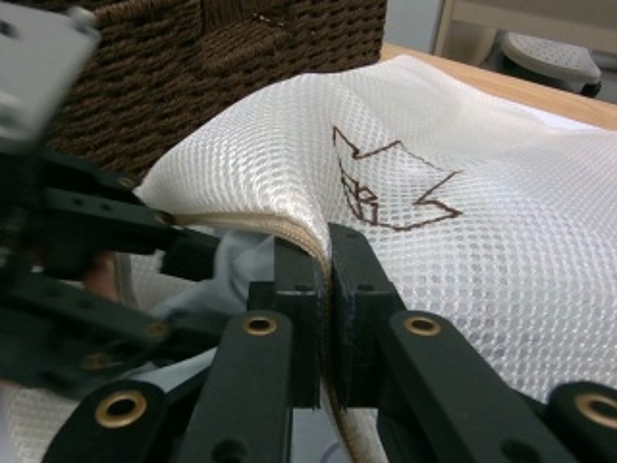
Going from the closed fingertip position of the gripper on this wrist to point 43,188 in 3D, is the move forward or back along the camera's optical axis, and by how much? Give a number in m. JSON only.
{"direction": "forward", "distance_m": 0.025}

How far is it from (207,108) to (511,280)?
0.230 meters

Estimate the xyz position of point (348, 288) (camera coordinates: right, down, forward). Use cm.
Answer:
(0.8, 1.1, 8.5)

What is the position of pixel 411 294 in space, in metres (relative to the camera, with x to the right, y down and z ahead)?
(0.027, 0.017, 0.114)

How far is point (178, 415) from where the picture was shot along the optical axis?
6.2 cm

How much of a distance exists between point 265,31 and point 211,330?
0.251 metres

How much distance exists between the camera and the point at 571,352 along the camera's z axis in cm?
10.8

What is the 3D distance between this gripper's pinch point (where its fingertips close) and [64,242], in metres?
0.099

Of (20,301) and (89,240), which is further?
(89,240)

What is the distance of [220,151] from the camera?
0.133 metres

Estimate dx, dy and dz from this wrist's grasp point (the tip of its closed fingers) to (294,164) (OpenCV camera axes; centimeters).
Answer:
(-0.6, -2.7, 1.9)

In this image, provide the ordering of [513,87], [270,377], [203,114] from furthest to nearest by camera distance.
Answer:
[513,87]
[203,114]
[270,377]

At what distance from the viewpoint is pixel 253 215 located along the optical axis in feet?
0.380

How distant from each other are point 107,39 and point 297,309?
19.9 centimetres

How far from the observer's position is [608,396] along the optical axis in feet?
0.207

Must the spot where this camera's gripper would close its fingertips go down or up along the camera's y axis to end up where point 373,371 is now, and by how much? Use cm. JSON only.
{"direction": "down", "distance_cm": 2.1}

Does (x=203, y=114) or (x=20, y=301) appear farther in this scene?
(x=203, y=114)

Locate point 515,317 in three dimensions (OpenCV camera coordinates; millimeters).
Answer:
(52, 21, 108)

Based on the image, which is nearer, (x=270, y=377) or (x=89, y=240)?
(x=270, y=377)

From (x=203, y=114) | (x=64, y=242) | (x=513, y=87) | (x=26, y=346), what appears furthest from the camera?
(x=513, y=87)

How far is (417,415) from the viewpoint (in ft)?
0.206

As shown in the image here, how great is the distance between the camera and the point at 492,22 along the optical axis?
1271 millimetres

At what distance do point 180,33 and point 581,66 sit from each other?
1.701m

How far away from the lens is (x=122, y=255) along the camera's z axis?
0.576 feet

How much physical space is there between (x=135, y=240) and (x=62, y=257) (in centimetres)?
2.9

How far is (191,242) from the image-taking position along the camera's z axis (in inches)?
6.41

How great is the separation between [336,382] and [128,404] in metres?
0.045
